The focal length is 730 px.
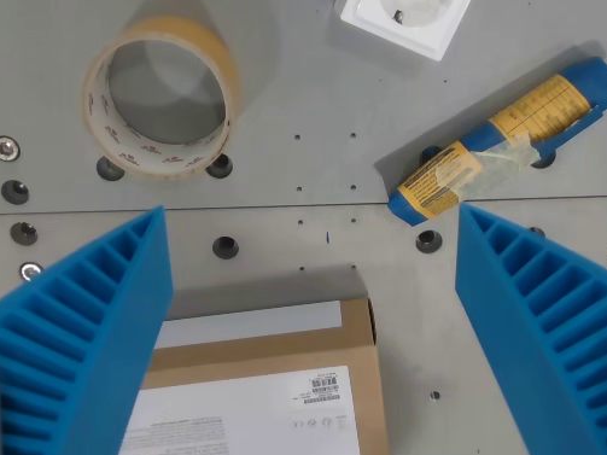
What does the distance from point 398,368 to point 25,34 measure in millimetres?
343

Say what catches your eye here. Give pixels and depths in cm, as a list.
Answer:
- table [319, 163]: 47.8 cm
- white label [270, 406]: 48.6 cm

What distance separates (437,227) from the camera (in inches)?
19.67

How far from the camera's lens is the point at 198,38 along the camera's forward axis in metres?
0.411

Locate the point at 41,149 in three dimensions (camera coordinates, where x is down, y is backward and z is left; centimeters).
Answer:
(-5.1, -47.3, 16.8)

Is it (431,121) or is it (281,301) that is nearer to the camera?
(431,121)

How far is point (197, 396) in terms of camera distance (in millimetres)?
482

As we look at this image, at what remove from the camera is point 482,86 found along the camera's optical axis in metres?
0.455

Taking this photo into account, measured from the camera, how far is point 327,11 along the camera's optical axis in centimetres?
43.4

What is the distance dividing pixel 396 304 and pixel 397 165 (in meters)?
0.107

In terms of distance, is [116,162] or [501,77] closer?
[116,162]

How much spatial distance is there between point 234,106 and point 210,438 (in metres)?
0.227

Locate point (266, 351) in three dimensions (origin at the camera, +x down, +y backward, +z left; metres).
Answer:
(0.081, -0.478, 0.024)

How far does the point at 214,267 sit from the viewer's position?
0.513 m

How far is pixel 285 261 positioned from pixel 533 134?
0.609 ft

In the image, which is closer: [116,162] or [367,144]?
[116,162]

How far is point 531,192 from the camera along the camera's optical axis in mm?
488

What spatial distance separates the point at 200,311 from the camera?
0.529 meters
